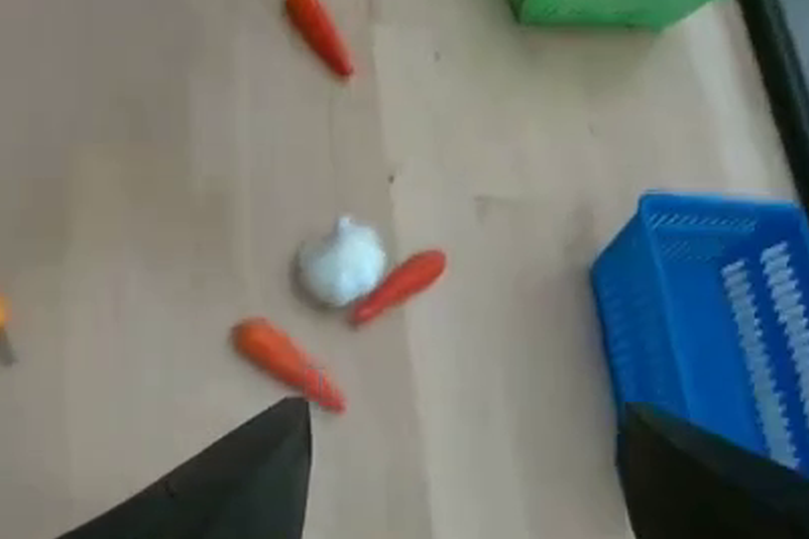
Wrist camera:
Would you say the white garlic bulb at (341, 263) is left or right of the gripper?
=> Left.
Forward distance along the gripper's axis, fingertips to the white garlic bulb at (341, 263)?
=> 165 mm.
